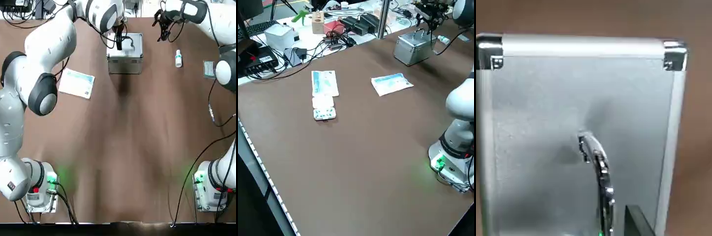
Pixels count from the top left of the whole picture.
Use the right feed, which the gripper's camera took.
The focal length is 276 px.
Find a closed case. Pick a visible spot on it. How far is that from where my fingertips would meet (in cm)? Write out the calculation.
Where the fingertips would meet: at (545, 209), depth ≈ 15.6 cm
Closed case: at (538, 159), depth ≈ 20.4 cm
Ahead = object depth - fingertip depth = 20.4 - 15.6 = 4.8 cm
Right of the fingertips ≈ -0.8 cm
Down from the fingertips ≈ -2.2 cm
Distance = √(ahead² + right² + down²) = √(4.8² + (-0.8)² + (-2.2)²) = 5.3 cm
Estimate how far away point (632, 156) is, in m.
0.21
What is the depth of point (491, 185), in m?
0.20
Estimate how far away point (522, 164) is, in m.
0.20
